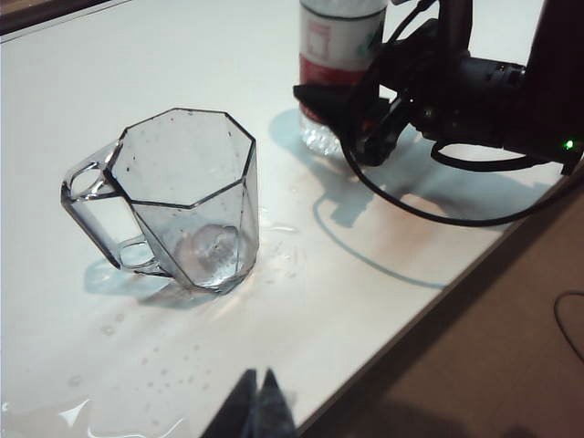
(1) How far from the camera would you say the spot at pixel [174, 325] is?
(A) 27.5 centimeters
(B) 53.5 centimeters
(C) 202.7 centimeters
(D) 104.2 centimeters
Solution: (A)
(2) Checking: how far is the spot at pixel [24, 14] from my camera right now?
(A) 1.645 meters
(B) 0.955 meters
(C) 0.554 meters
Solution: (C)
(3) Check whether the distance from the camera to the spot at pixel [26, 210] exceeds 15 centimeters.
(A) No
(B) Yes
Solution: (B)
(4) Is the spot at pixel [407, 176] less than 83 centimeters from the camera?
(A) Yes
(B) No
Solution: (A)
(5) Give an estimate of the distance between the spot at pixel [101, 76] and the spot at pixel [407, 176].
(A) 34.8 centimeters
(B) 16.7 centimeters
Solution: (A)
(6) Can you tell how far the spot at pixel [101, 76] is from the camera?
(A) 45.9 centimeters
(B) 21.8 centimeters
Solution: (A)
